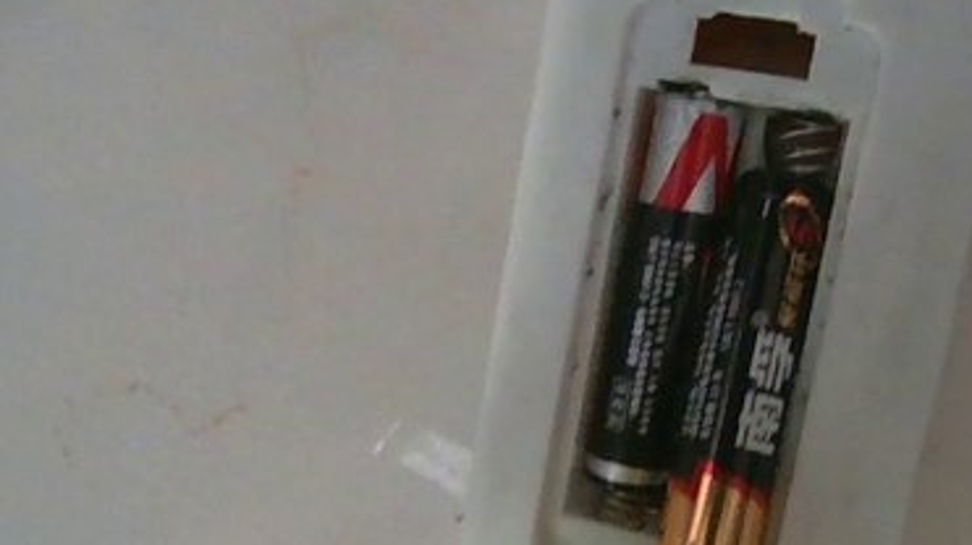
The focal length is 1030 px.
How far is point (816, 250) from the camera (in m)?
0.102
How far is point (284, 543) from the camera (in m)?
0.147
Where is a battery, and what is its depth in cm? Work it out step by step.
Position in the image: (742, 383)
Edges: (701, 343), (801, 364)
Size in pixels = sqrt((801 - 701)^2 + (364 - 343)^2) = 102 px
Real size ≈ 1.0 cm
Depth = focal length * real size / size in pixels = 1030 * 1.0 / 102 = 10.1 cm
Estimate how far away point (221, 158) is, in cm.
14.2
